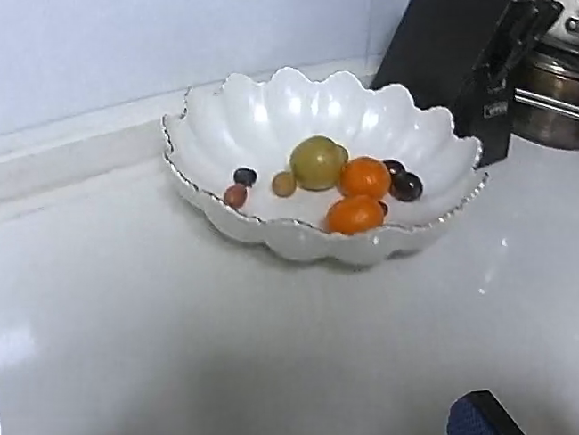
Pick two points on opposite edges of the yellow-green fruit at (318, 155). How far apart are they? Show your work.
Physical span: about 5.0 cm
Endpoints: (305, 188), (326, 137)
Span in the image = sqrt((326 - 305)^2 + (188 - 137)^2) = 55 px
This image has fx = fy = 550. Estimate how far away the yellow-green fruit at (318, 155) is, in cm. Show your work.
Depth = focal length * physical span / span in the image = 550 * 5.0 / 55 = 50.0 cm
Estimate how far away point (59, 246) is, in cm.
45.6
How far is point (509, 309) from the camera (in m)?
0.39
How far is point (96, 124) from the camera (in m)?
0.52
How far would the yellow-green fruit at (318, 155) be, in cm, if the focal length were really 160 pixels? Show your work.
Depth = focal length * physical span / span in the image = 160 * 5.0 / 55 = 14.5 cm
